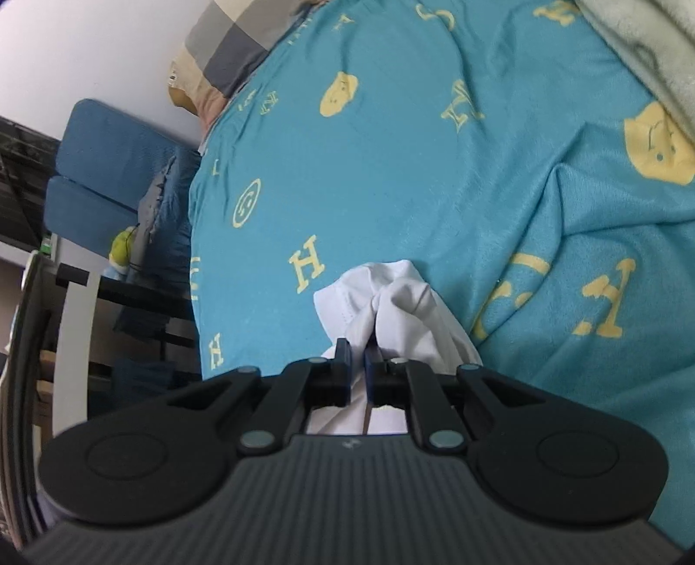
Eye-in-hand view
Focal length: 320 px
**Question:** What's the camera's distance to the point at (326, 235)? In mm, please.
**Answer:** The point at (326, 235) sits about 303 millimetres away.

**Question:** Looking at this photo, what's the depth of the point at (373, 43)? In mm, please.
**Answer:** Looks like 362 millimetres.

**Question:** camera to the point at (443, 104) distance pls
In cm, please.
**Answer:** That's 25.2 centimetres.

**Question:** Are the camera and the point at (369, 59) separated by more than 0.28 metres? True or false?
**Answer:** True.

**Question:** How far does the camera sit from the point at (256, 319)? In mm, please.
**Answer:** Somewhere near 350 millimetres.

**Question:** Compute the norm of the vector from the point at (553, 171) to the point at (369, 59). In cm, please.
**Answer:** 30.8 centimetres

